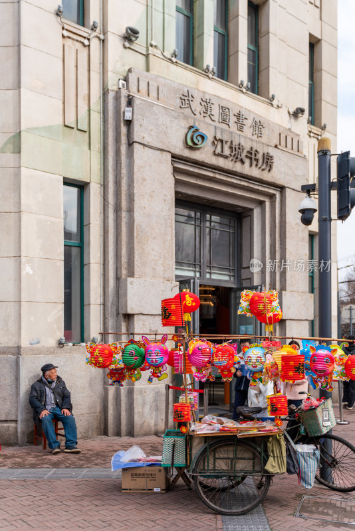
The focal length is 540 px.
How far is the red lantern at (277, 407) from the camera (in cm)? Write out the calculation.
Edge pixels: (277, 394), (277, 416)
True size ≈ 24.8 cm
Apparent size = 416 - 394 = 22 px
Depth = focal length × true size / apparent size = 540 × 24.8 / 22 = 608.7 cm
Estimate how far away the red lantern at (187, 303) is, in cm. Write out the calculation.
Edge pixels: (181, 291), (194, 311)
True size ≈ 27.3 cm
Apparent size = √((194 - 181)² + (311 - 291)²) = 24 px
Depth = focal length × true size / apparent size = 540 × 27.3 / 24 = 614.2 cm
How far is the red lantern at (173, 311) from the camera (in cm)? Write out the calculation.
Edge pixels: (172, 297), (172, 326)
True size ≈ 32.5 cm
Apparent size = 326 - 297 = 29 px
Depth = focal length × true size / apparent size = 540 × 32.5 / 29 = 605.2 cm
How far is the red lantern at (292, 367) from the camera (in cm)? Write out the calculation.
Edge pixels: (292, 355), (292, 383)
True size ≈ 31.0 cm
Apparent size = 383 - 355 = 28 px
Depth = focal length × true size / apparent size = 540 × 31.0 / 28 = 597.9 cm
